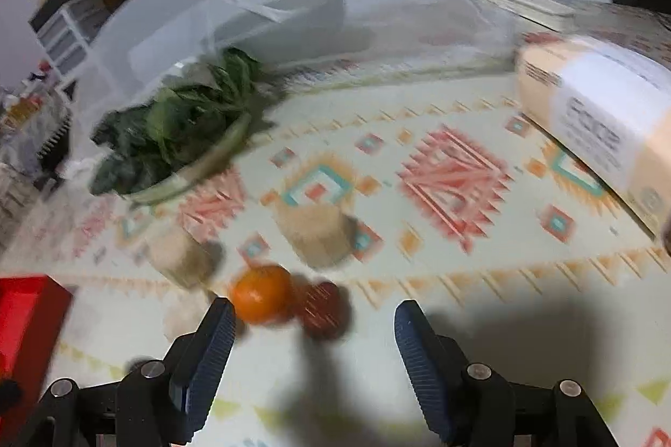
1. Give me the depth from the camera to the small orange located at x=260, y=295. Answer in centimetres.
15.4 cm
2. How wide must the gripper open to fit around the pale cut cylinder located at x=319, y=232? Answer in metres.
0.038 m
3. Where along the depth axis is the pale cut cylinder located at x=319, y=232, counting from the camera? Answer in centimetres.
16.8 cm
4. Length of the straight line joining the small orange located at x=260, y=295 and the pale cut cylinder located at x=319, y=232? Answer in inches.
1.7 in
